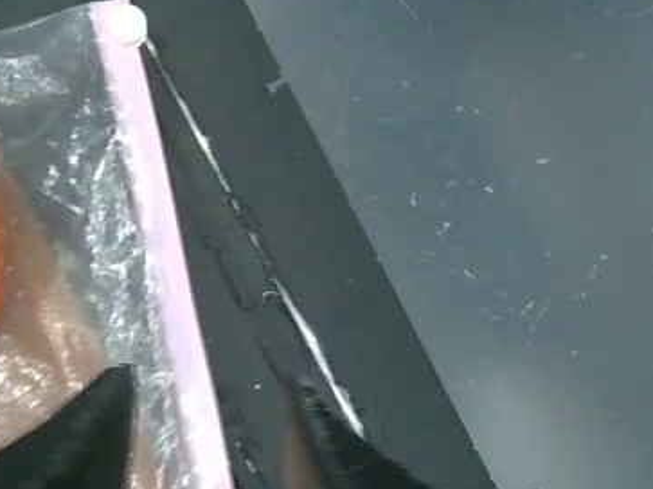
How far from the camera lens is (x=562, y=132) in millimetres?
374

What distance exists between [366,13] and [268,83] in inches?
2.40

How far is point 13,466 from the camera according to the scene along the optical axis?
3.41 inches

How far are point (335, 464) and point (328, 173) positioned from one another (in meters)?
0.252

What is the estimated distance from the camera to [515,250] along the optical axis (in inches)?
14.24

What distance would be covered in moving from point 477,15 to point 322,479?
1.053 feet

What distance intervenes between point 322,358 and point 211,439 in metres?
0.071

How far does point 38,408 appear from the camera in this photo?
271 mm

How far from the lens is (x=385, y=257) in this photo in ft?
1.123

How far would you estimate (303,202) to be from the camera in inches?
13.10

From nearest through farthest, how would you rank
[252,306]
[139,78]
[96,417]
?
[96,417] < [139,78] < [252,306]

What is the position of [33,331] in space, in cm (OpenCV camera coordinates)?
(-11.9, 3.5, 27.1)

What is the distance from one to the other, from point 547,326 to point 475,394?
0.169 feet

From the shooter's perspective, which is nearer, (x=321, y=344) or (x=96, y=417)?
(x=96, y=417)

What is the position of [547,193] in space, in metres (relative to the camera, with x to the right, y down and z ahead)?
(0.110, -0.025, 0.369)

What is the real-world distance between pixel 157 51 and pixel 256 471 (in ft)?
0.656

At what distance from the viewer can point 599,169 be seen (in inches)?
14.89

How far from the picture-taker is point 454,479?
34.4 centimetres

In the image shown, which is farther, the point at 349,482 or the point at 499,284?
the point at 499,284

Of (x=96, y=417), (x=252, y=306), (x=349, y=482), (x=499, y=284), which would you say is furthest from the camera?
(x=499, y=284)

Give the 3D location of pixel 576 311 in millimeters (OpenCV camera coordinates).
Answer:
(125, 35, 369)

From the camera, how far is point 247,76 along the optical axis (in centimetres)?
32.9

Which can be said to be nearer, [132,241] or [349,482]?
[349,482]
